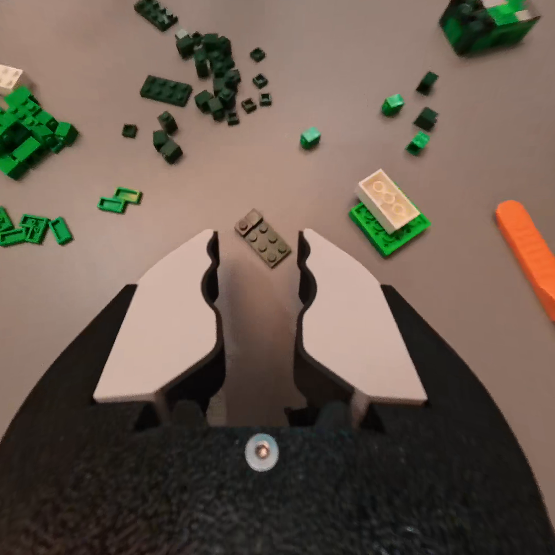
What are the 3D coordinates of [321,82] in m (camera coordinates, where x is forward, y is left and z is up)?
(0.187, -0.029, 0.134)

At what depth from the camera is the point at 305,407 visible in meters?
0.151

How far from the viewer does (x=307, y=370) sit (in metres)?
0.074

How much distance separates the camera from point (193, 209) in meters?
0.167

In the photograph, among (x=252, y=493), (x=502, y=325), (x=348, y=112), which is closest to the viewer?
(x=252, y=493)

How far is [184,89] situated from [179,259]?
0.142 m

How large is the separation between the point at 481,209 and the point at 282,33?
18.0 cm

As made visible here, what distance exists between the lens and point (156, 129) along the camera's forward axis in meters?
0.176

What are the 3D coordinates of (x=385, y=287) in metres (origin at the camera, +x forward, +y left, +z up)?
(0.096, -0.034, -0.003)

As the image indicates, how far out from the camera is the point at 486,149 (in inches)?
7.17

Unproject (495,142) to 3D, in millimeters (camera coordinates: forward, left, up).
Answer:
(183, -136, 86)

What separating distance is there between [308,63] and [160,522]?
239 millimetres

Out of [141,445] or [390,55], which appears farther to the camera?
[390,55]

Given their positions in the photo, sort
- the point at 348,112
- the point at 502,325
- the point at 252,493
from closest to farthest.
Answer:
the point at 252,493 < the point at 502,325 < the point at 348,112

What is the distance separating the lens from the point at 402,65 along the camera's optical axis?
0.192m

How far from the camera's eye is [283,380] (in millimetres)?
153

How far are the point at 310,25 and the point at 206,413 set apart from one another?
26.3 centimetres

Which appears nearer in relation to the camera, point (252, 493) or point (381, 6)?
point (252, 493)

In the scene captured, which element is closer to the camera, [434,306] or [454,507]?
[454,507]

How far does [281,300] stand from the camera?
0.160 metres

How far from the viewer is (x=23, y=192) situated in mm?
164

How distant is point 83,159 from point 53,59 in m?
0.089
